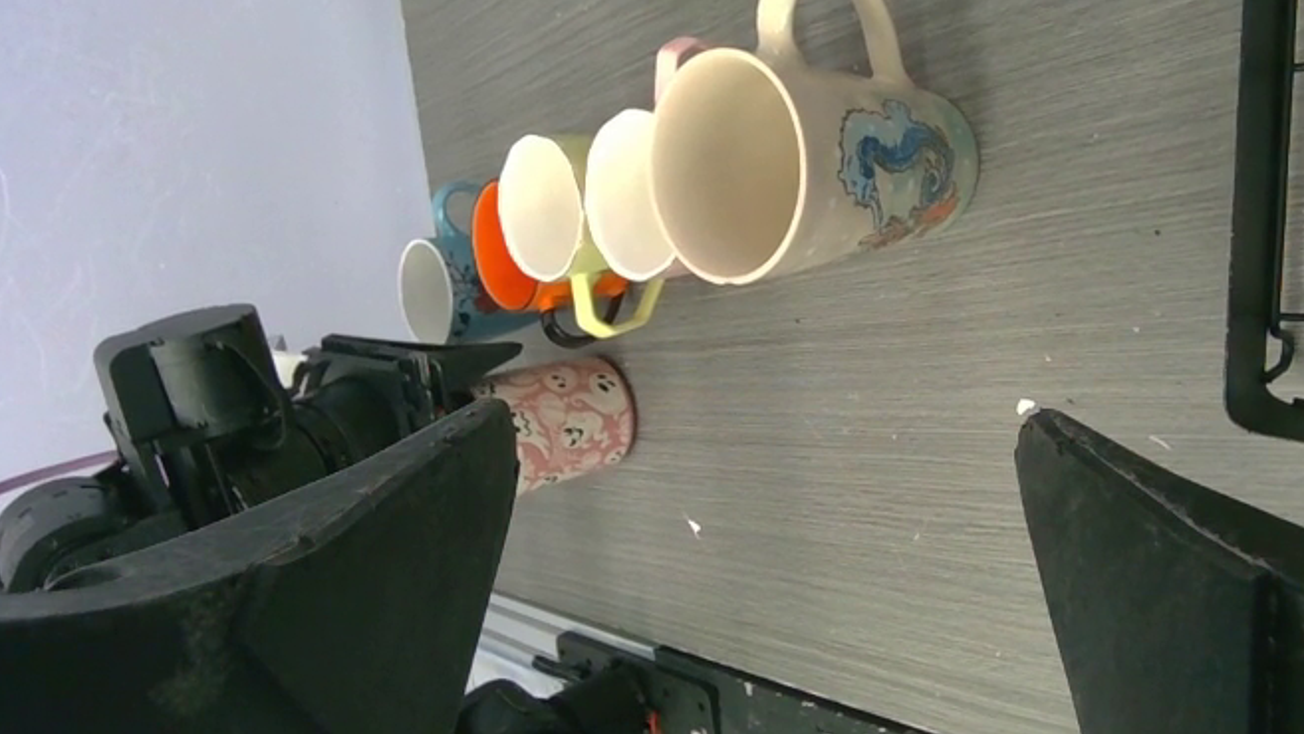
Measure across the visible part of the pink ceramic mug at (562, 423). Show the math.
Physical size ≈ 8.0 cm
Edges: (546, 366), (577, 475)
Apparent size = √((577 - 546)² + (475 - 366)²) = 113 px
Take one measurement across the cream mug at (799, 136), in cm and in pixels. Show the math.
Physical size ≈ 13.1 cm
Edges: (663, 228), (903, 67)
Apparent size = √((903 - 663)² + (228 - 67)²) = 289 px
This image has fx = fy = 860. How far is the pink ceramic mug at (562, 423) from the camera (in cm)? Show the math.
Depth = focal length × physical size / apparent size = 860 × 8.0 / 113 = 60.9 cm
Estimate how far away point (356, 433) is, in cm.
47.9
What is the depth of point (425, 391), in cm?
50.1
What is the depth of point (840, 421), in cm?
50.0
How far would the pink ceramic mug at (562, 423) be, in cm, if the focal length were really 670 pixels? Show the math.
Depth = focal length × physical size / apparent size = 670 × 8.0 / 113 = 47.4 cm
